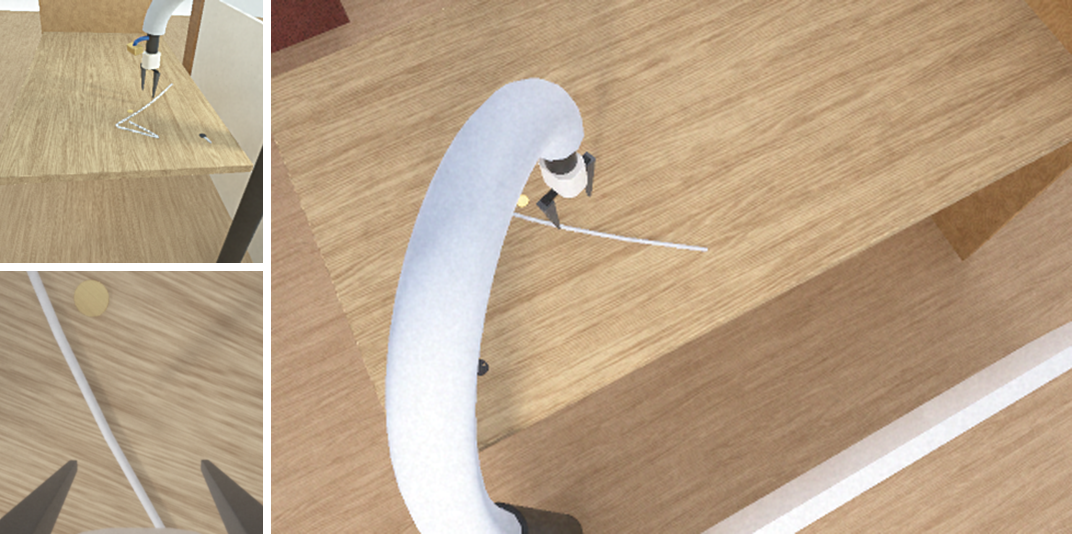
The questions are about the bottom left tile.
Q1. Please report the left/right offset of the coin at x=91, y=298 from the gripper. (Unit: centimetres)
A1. left: 2.8 centimetres

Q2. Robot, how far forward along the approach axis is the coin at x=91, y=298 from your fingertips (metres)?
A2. about 0.036 metres

